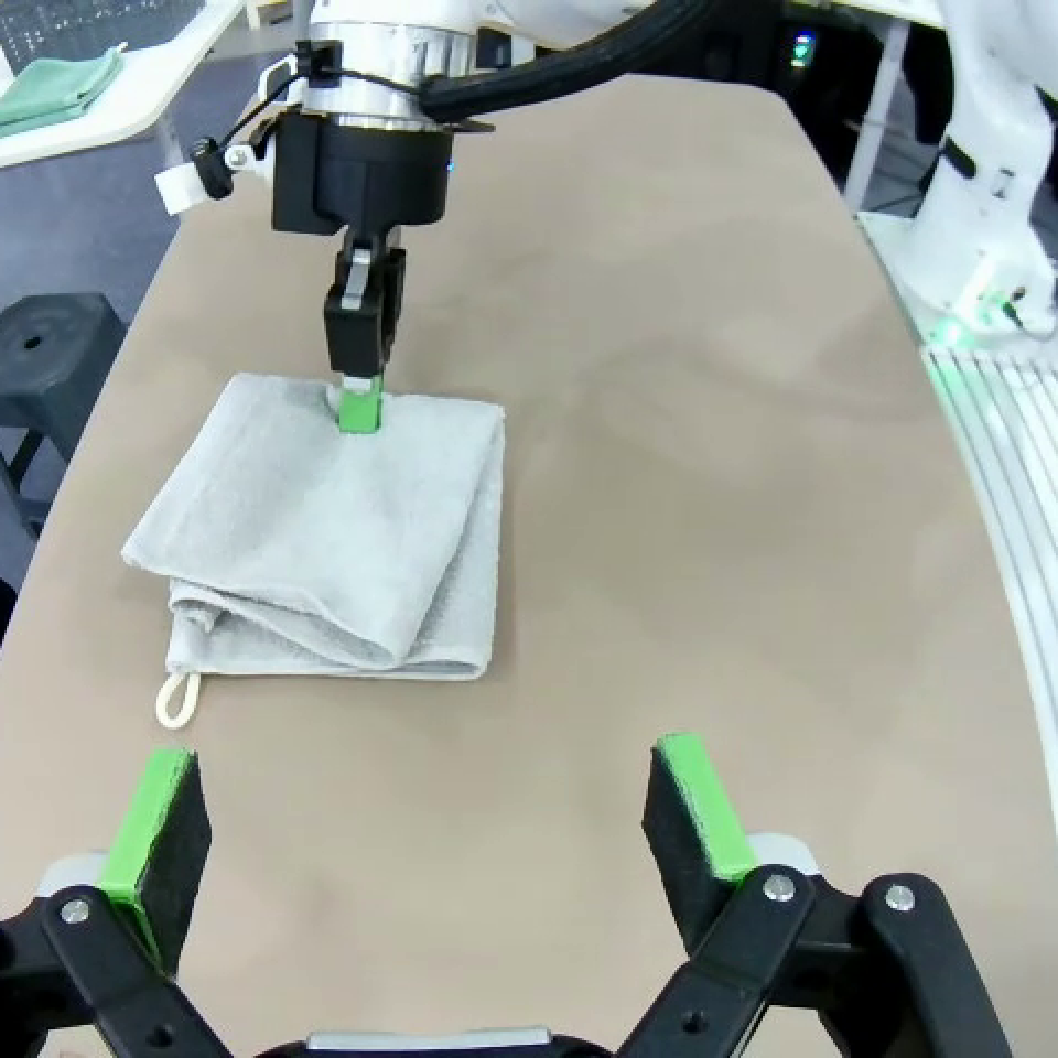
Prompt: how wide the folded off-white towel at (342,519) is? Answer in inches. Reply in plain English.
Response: Best guess: 8 inches.

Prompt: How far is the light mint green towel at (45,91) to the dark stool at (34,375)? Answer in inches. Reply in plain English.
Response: Best guess: 21 inches.

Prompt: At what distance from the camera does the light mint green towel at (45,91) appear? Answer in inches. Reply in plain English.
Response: It's about 33 inches away.

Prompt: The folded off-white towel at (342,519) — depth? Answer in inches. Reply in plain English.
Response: Looks like 17 inches.

